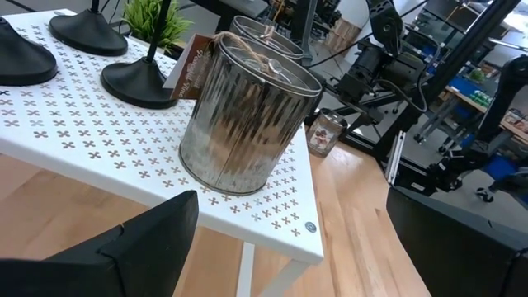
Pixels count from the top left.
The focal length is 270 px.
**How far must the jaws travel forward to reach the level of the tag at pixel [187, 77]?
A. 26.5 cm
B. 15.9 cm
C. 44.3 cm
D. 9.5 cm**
D. 9.5 cm

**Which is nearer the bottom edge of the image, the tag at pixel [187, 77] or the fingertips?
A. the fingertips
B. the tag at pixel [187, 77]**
A. the fingertips

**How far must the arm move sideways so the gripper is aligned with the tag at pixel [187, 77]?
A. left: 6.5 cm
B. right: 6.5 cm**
A. left: 6.5 cm

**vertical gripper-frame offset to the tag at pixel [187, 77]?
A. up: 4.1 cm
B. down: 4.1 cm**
A. up: 4.1 cm

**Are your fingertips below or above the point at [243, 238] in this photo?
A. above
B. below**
A. above

